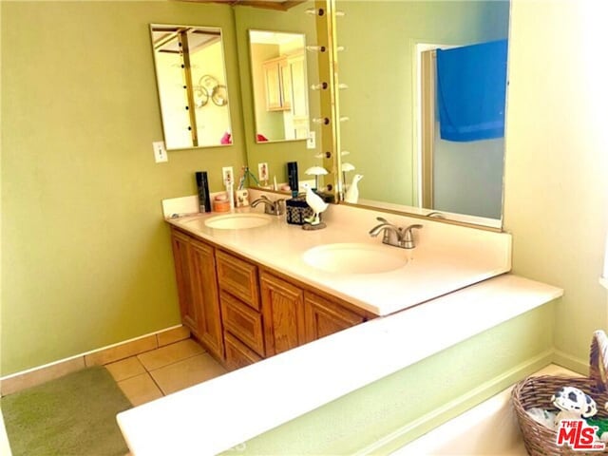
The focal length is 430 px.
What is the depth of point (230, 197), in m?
2.83
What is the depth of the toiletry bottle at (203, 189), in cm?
271.7
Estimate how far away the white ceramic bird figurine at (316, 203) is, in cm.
210.5
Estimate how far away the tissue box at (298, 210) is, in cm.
225.4
